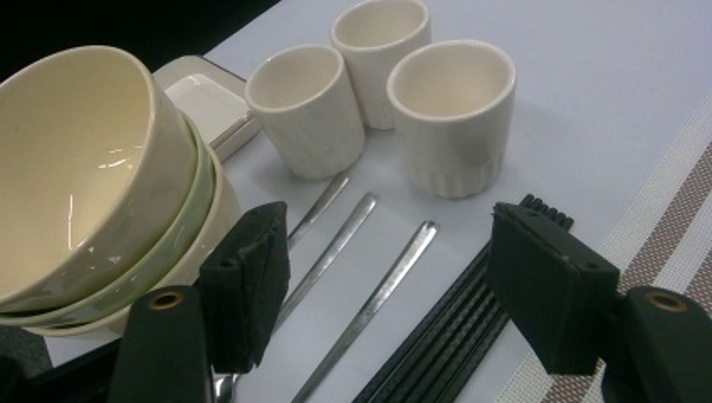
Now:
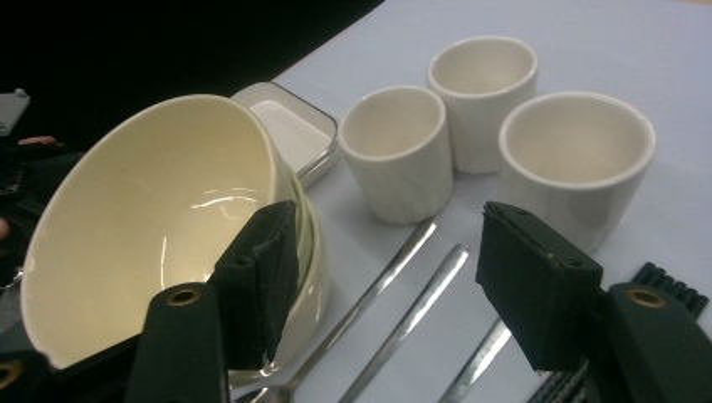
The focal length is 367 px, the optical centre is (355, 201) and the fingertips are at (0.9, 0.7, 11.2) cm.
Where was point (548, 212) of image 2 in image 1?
[438, 152]
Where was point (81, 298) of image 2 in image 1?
out of view
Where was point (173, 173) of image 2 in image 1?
[75, 131]
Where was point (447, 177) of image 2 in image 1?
[357, 132]
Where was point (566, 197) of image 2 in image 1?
[446, 131]
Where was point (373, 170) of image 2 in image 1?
[283, 126]
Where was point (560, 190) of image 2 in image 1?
[439, 124]
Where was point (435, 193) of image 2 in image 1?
[345, 147]
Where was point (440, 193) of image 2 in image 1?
[351, 148]
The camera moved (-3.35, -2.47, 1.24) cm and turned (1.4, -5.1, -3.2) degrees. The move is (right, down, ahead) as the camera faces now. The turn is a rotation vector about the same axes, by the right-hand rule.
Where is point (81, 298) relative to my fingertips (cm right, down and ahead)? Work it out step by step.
Same point in image 1: out of view, so can't triangulate
Depth by eye ≈ 16.6 cm
Right of the camera ≈ -12.6 cm
Down from the camera ≈ 4.4 cm
Offset = (right, down, depth) - fingertips = (-12.6, 4.4, 16.6) - (0.9, 0.7, 11.2) = (-13.5, 3.7, 5.4) cm
Would the fingertips close on that exact spot? no
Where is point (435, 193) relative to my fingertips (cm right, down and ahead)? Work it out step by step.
Same point in image 1: (345, 147)
Lens distortion: small
Corrected for the turn = (345, 147) rotated by (-1.4, 5.1, 3.2) degrees = (380, 156)
Disparity in x = 380 - 435 = -55 px
Pixels from centre = 380 - 355 = 25 px
Depth = (focal length · move right - pixels from centre · move ahead) / disparity = (367 · (-3.35) - 25 · 1.24) / (-55) = (-1229.45 - 31) / (-55) = -1260.45 / (-55) = 22.9 cm
Right of the camera = (x - centre x) · depth / focal length = (435 - 355) · 22.9 / 367 = 5.0 cm
Down from the camera = (y - centre y) · depth / focal length = (193 - 201) · 22.9 / 367 = -0.5 cm
Offset = (right, down, depth) - fingertips = (5.0, -0.5, 22.9) - (0.9, 0.7, 11.2) = (4.1, -1.2, 11.7) cm
Would the fingertips close on that exact spot? no
